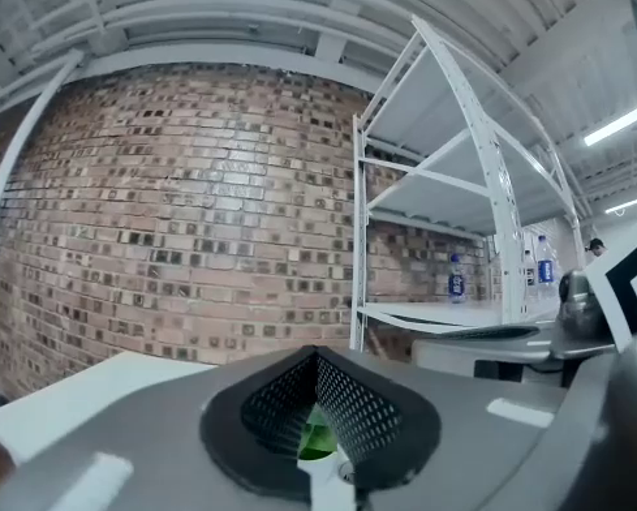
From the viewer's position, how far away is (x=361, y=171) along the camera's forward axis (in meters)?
0.867

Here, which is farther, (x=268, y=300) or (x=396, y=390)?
(x=268, y=300)

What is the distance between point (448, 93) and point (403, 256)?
2.524 feet

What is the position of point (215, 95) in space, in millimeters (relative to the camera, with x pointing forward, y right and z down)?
(797, -546, -849)

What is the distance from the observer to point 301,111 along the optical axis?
35.75 inches

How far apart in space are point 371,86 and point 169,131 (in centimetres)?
127.2

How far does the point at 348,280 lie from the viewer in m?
0.824

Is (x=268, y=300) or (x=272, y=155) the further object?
(x=272, y=155)

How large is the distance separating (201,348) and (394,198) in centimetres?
95.0

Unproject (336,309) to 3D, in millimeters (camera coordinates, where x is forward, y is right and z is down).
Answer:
(792, 75, 224)

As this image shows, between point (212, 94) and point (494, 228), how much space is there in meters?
1.756

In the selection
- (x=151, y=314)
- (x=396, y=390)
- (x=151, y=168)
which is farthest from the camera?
(x=151, y=168)

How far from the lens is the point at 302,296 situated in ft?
2.507

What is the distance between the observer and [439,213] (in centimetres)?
82.5

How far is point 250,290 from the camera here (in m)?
0.716

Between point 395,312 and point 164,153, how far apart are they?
115.0cm

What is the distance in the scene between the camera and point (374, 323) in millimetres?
825

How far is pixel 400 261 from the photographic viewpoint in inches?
35.97

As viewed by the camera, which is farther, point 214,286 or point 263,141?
point 263,141

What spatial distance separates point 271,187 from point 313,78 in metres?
0.843

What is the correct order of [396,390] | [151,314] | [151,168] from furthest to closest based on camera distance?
[151,168] → [151,314] → [396,390]

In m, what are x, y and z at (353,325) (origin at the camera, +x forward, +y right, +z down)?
(0.745, 0.139, 0.276)

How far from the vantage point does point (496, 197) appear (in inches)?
10.31
